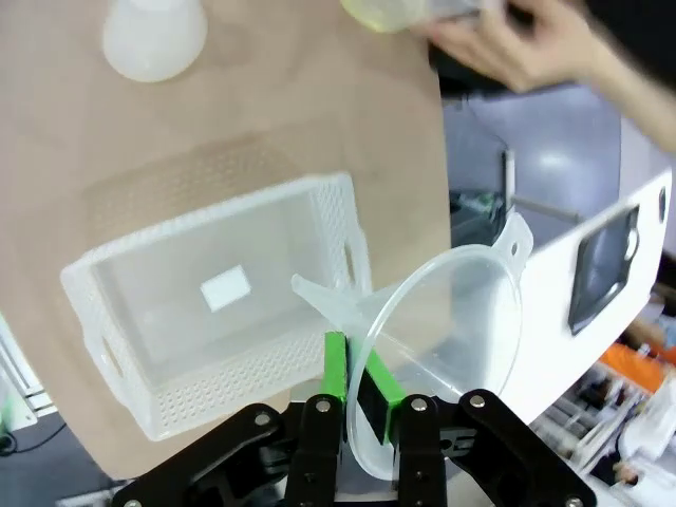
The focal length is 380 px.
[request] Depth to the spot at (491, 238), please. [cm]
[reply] 131.5 centimetres
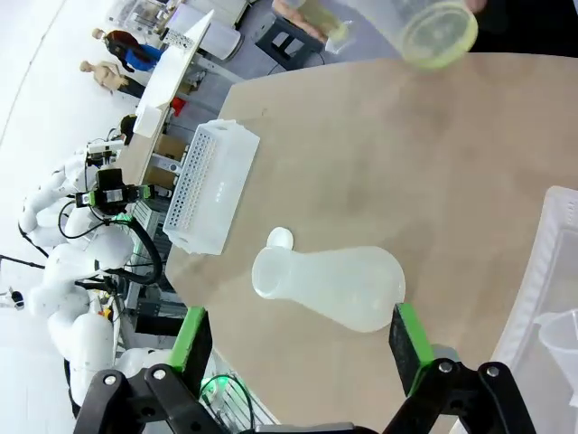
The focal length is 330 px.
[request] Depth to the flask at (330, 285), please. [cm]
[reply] 28.9 centimetres
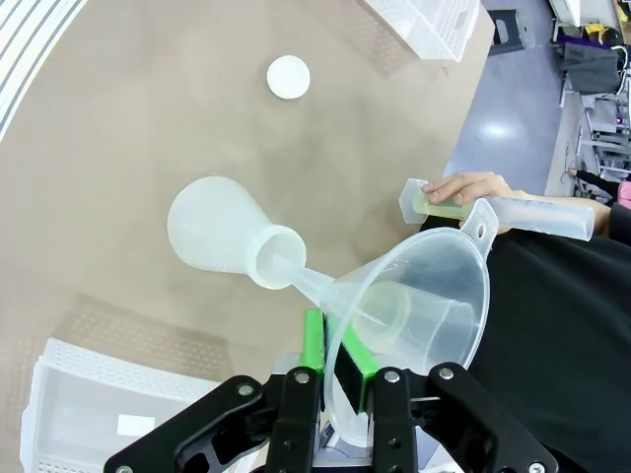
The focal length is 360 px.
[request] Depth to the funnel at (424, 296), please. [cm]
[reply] 20.0 centimetres
